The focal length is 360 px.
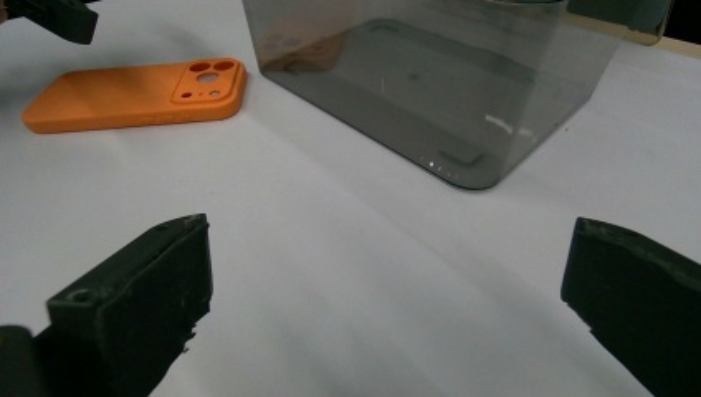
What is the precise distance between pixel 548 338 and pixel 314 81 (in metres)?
0.20

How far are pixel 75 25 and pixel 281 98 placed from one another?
0.13 metres

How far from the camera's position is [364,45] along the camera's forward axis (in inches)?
7.60

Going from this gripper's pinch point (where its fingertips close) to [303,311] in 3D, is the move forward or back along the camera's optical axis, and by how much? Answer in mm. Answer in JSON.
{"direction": "forward", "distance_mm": 45}

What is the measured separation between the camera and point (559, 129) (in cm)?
23.7

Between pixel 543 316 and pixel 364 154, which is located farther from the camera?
pixel 364 154

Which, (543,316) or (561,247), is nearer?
(543,316)

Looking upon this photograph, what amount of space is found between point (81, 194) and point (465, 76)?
0.744 ft

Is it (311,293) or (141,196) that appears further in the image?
(141,196)

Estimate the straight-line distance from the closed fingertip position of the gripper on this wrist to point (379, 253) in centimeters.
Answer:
6.7

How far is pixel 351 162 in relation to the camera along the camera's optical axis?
223mm

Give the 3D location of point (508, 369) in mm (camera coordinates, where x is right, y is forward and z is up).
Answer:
(61, 138, -66)

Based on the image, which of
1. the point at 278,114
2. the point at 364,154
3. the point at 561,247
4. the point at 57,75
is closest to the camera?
the point at 561,247

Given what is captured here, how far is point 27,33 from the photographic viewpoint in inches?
15.46

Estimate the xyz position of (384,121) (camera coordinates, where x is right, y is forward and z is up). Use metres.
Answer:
(0.021, 0.216, 0.047)

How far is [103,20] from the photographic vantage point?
1.351 ft

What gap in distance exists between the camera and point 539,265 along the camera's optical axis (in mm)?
168

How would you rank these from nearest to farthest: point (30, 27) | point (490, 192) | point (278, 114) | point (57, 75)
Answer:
point (490, 192) → point (278, 114) → point (57, 75) → point (30, 27)

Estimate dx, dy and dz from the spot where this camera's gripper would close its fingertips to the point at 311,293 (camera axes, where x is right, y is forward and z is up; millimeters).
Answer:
(-26, 51, -34)

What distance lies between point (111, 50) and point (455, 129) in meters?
0.36

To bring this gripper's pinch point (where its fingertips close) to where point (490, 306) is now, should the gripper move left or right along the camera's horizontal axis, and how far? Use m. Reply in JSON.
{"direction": "right", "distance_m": 0.052}

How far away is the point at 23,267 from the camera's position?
0.18 meters

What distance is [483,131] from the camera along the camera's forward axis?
0.17m

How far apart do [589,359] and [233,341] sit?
0.467 ft

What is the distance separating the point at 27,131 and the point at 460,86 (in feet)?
1.00

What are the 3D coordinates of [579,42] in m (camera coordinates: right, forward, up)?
(0.109, 0.169, 0.075)

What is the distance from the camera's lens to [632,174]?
20.6cm
